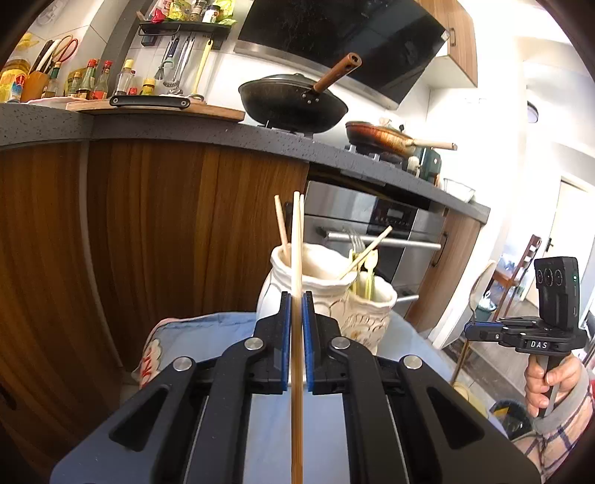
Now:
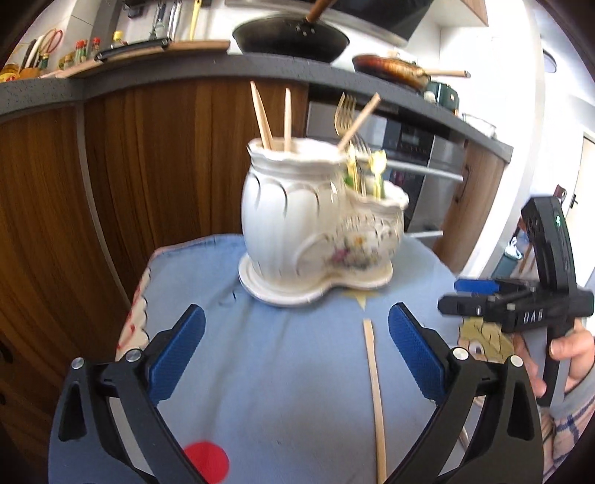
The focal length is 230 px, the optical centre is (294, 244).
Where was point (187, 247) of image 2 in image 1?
[193, 321]
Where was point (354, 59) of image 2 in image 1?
[348, 124]
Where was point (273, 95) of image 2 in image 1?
[276, 170]
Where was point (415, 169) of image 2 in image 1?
[398, 243]
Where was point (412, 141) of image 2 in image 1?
[397, 215]
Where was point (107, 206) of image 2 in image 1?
[102, 254]
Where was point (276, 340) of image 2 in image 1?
[284, 411]
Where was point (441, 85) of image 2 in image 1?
[426, 148]
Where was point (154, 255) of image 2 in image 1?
[160, 324]
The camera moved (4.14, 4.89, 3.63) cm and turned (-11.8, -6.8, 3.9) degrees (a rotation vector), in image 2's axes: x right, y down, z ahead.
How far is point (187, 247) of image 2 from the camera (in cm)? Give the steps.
In image 1: (193, 321)
Lens distortion: too large to triangulate
Estimated depth ≈ 27.5 cm
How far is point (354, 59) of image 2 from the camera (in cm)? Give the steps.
In image 1: (348, 124)
Lens distortion: too large to triangulate
Estimated depth ≈ 64.4 cm
